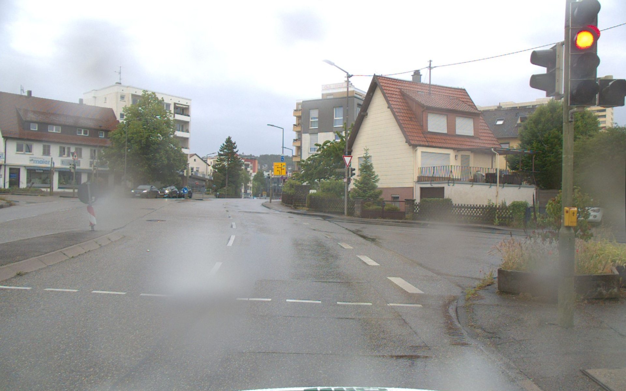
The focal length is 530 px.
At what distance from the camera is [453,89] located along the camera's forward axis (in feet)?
129

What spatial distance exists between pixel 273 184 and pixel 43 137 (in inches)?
1314

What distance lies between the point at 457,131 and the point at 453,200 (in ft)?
23.1

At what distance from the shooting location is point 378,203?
32.3 m

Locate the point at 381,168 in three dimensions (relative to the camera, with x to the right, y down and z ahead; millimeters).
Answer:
(4349, -1536, 36070)

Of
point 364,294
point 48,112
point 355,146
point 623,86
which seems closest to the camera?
point 623,86

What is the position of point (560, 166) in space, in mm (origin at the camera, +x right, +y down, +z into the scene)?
(18112, -1845, 39300)

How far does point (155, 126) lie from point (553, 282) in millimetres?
69962

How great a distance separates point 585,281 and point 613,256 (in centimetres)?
99

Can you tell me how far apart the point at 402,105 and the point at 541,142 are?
12775 millimetres

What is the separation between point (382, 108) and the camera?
36061mm

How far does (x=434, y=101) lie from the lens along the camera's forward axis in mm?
35442

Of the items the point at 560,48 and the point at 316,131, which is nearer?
the point at 560,48

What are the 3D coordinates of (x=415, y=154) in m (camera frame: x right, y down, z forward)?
(6.15, -2.27, 33.14)

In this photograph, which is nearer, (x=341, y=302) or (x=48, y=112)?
(x=341, y=302)

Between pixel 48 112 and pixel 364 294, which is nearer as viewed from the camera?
pixel 364 294

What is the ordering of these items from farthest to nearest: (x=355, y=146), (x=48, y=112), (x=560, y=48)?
(x=48, y=112) → (x=355, y=146) → (x=560, y=48)

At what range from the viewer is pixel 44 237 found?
13.6m

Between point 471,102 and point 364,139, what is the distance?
8.64m

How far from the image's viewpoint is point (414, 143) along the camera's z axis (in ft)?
107

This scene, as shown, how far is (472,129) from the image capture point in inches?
1425

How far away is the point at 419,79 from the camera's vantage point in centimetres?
3806

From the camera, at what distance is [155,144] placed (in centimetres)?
7411
